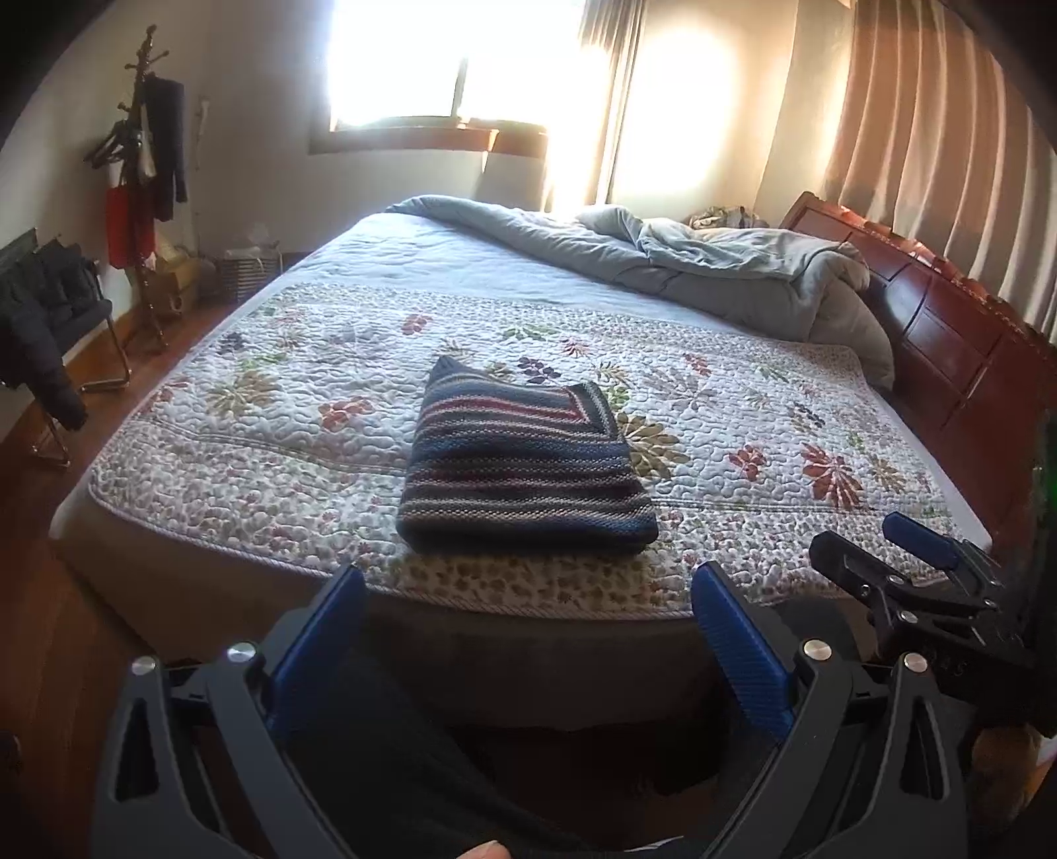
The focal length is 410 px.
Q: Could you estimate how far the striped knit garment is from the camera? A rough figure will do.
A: The depth is 41 cm.
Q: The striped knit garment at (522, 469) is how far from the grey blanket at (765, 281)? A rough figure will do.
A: Somewhere around 108 cm.
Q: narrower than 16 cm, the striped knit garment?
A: no
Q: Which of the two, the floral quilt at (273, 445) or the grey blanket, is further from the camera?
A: The grey blanket, I'd say.
